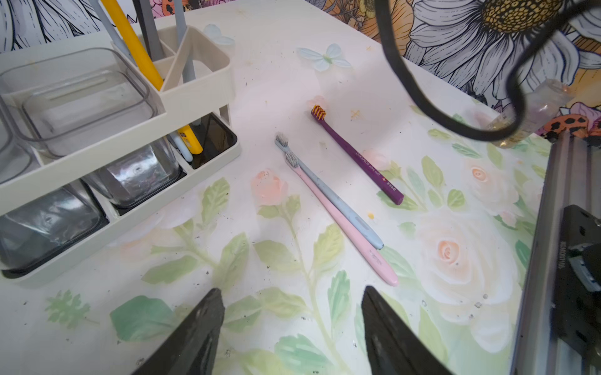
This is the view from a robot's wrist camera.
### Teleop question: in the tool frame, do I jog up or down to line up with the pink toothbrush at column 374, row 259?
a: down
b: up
a

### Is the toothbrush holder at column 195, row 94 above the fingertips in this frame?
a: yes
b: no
a

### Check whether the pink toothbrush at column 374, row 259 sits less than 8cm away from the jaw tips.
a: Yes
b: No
b

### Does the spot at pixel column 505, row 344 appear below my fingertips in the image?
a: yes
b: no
a

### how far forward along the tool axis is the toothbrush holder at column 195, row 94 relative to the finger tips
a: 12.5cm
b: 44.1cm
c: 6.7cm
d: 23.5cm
a

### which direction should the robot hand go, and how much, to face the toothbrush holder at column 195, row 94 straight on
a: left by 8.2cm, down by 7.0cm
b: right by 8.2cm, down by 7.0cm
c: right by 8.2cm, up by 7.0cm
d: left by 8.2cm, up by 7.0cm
d

